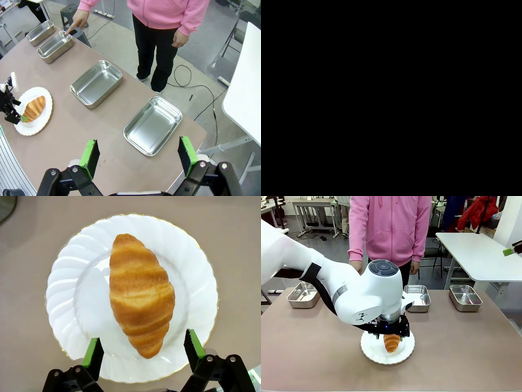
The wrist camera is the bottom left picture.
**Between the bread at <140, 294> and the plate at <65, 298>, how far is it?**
about 0.102 m

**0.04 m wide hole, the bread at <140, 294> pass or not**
no

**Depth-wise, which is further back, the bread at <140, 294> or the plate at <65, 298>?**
the plate

